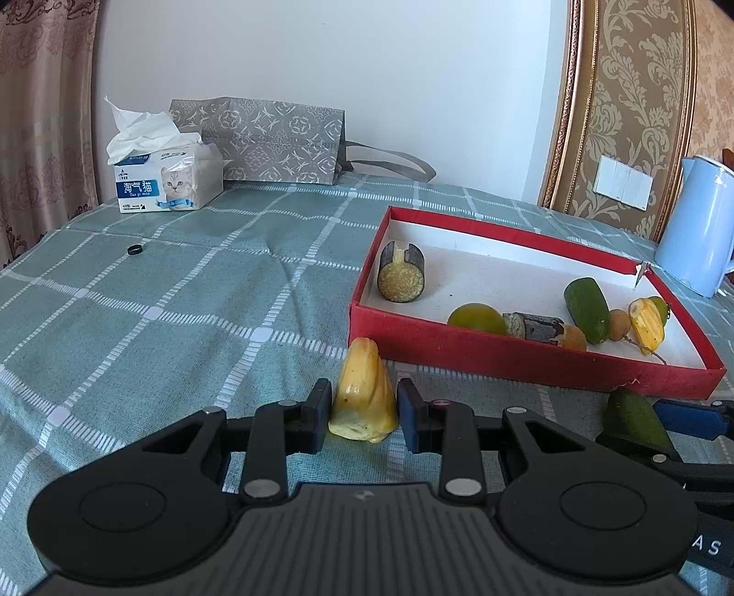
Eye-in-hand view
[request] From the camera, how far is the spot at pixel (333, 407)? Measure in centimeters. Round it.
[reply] about 14cm
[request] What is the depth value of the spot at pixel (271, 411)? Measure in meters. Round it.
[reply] about 0.09m
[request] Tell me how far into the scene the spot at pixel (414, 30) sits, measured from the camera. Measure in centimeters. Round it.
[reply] about 57cm
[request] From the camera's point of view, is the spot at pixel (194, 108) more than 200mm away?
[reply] yes
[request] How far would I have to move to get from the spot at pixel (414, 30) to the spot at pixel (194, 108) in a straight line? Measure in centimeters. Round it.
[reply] about 50cm
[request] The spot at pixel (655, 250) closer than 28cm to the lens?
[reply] no
